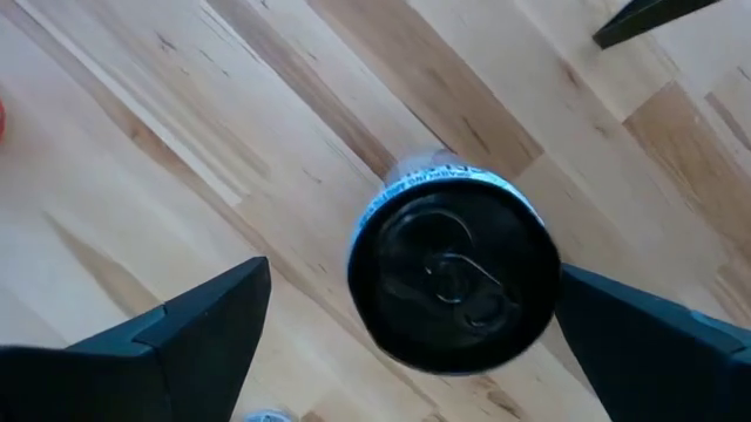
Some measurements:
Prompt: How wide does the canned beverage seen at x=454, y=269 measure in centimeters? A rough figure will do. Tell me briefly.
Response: I'd say 6cm.

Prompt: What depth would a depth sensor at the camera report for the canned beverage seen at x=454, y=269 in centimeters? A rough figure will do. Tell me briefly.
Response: Approximately 10cm.

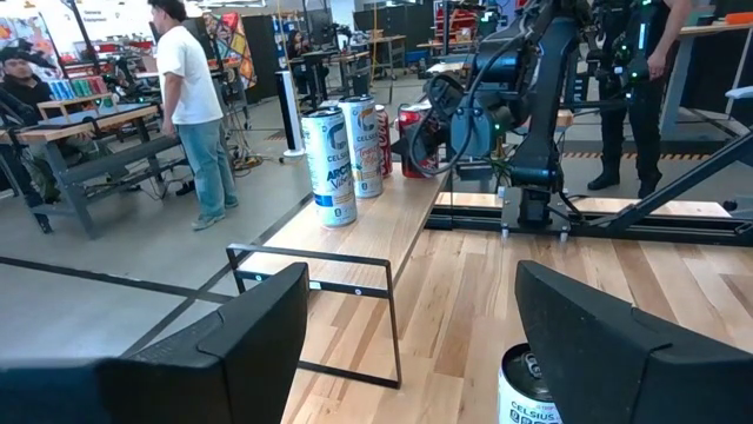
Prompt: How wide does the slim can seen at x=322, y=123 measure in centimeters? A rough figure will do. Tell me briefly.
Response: I'd say 5cm.

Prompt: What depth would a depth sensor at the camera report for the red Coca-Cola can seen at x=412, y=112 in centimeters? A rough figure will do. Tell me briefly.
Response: Approximately 58cm.

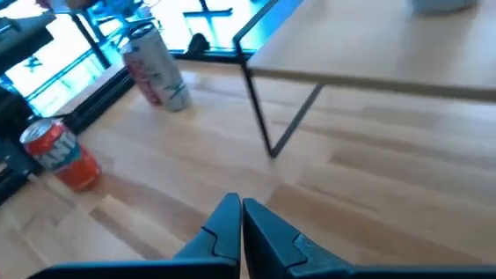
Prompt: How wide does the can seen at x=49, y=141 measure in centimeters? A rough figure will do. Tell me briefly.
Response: I'd say 6cm.

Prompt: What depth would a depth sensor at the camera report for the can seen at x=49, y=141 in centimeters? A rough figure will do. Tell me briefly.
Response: Approximately 41cm.

